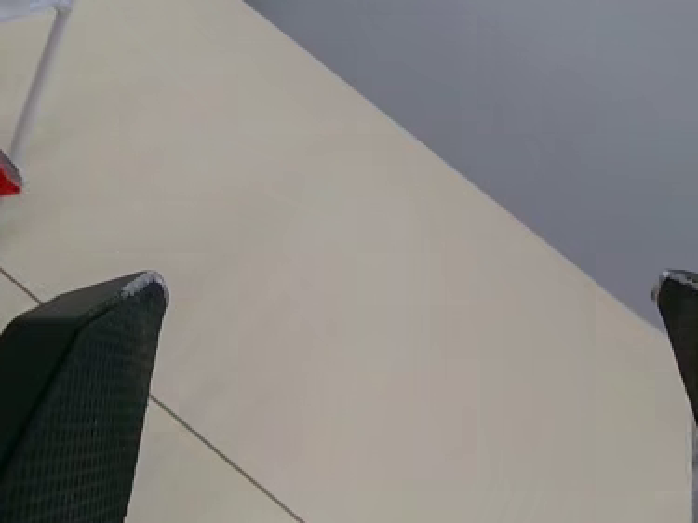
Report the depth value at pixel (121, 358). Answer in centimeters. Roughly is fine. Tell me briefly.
The camera is 8 centimetres from pixel (121, 358).
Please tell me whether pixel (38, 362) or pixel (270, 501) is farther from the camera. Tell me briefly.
Pixel (270, 501) is further.
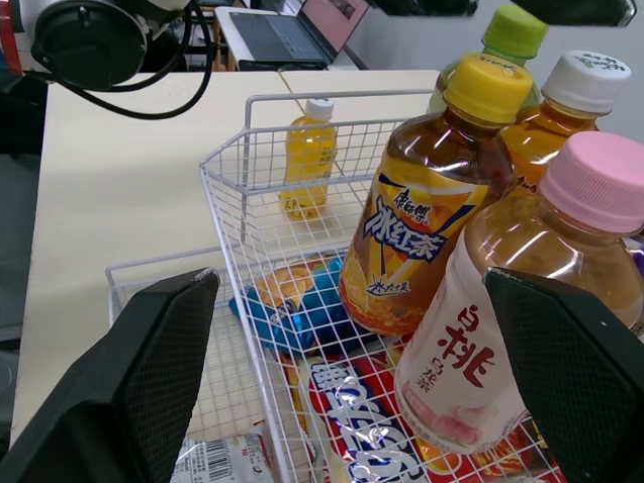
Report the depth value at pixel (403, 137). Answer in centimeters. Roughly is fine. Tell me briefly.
The camera is 20 centimetres from pixel (403, 137).
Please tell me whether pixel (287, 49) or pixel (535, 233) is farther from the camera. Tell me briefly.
Pixel (287, 49) is further.
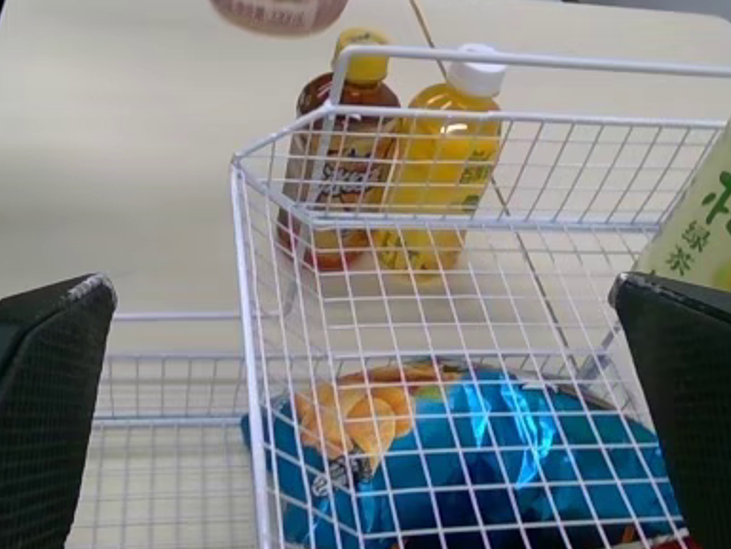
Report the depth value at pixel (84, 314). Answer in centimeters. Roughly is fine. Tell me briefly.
The camera is 9 centimetres from pixel (84, 314).
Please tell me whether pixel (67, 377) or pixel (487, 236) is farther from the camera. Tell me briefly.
Pixel (487, 236) is further.
